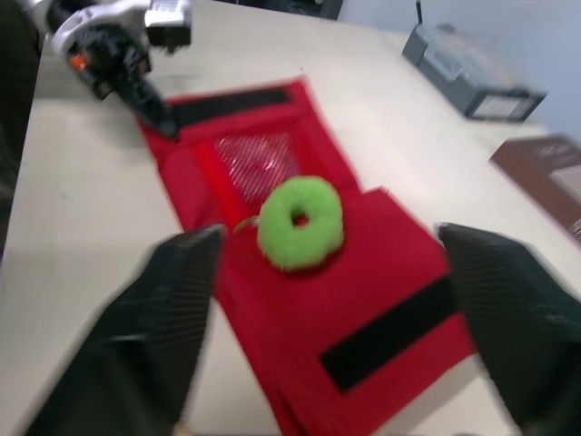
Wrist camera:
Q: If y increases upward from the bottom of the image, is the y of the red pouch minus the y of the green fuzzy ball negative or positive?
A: Positive
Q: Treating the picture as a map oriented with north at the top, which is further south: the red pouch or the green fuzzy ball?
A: The green fuzzy ball
